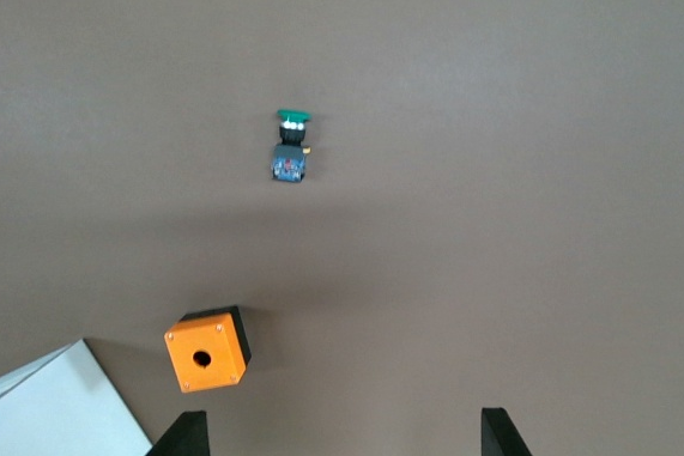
Question: Distance between end-effector fingertips and the orange box located at (209, 348)?
Answer: roughly 42.3cm

